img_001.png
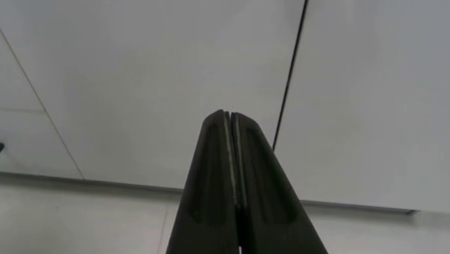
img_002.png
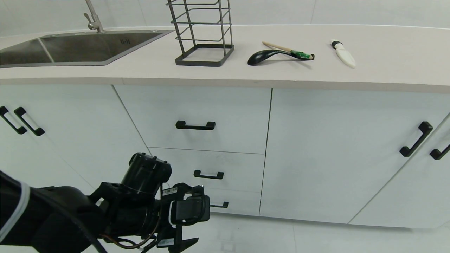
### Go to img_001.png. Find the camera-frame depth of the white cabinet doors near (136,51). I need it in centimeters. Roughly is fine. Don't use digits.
Forty-four centimetres.

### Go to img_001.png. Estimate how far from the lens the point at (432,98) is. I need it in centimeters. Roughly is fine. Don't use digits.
Forty-seven centimetres.

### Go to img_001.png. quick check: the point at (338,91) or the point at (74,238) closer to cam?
The point at (338,91).

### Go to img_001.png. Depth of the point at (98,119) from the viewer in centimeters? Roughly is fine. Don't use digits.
Fifty-four centimetres.

